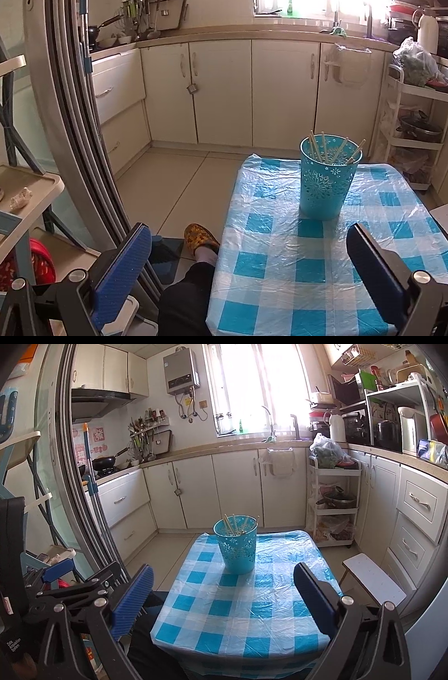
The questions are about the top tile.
<question>Roughly how long would you say the teal perforated holder at [327, 178] is? Roughly is fine.</question>
<answer>195 mm</answer>
<question>Estimate, in the real 3D scene, the distance from the blue-and-white checked cloth at [308, 275] to the teal perforated holder at [327, 178]. Roughly is fine.</question>
<answer>189 mm</answer>
<question>How far away does the teal perforated holder at [327, 178] sit from the point where this was shot? Roughly is fine.</question>
<answer>454 mm</answer>
